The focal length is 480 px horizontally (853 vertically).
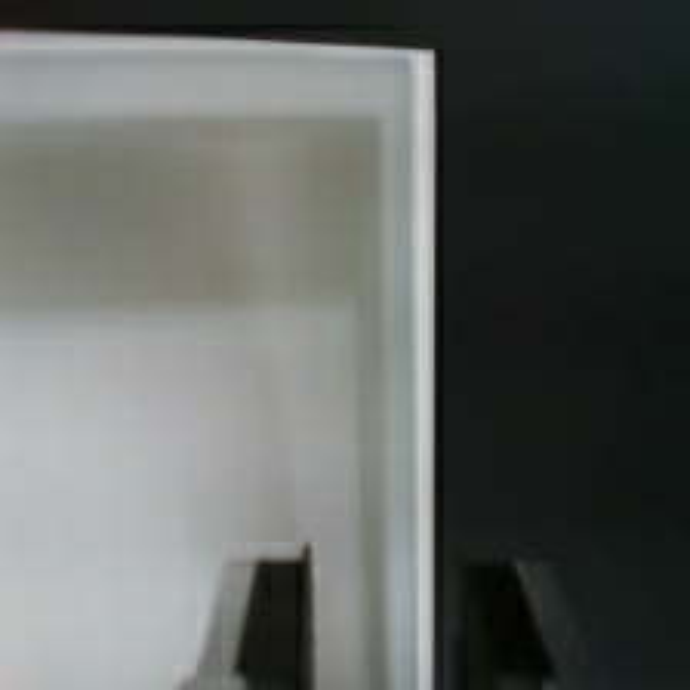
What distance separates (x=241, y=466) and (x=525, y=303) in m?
0.116

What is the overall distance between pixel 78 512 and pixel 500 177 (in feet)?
0.566

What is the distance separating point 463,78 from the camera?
18.4 cm

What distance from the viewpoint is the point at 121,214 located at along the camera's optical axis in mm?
172

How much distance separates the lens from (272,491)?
0.186 metres

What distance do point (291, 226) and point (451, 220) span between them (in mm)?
61

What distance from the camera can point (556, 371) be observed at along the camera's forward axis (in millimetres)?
196

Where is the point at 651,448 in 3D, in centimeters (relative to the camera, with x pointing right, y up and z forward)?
(12.6, -2.5, 20.4)

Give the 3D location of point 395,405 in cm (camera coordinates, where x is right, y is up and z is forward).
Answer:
(1.8, -1.4, 18.8)

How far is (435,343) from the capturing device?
189 millimetres

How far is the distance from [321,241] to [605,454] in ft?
0.414

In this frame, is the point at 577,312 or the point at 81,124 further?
the point at 577,312

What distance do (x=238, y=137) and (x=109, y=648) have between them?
117 mm

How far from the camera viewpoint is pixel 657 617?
209mm

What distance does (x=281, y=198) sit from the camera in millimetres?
178

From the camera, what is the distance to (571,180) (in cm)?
19.2

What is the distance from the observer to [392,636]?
0.193 meters

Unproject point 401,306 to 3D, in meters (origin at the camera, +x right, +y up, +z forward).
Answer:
(0.020, 0.007, 0.185)

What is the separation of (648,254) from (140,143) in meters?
0.197

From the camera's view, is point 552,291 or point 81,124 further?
point 552,291
